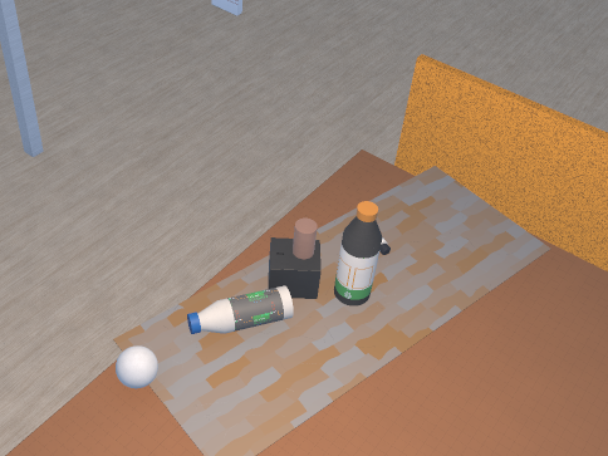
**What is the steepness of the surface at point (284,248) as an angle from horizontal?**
1°

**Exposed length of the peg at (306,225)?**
2.1 inches

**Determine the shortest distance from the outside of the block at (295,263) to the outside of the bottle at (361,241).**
1.0 inches

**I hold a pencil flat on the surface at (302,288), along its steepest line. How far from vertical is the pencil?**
0°

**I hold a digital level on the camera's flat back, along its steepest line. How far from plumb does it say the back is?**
44°

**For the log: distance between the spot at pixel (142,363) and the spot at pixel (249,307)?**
6.9 inches

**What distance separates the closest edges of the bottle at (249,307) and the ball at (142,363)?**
2.6 inches

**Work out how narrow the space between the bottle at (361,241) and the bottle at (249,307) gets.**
3.3 inches

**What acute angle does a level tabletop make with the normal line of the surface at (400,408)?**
90°

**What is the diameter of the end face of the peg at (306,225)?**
1.3 inches

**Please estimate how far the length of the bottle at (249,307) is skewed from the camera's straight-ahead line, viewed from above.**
65°

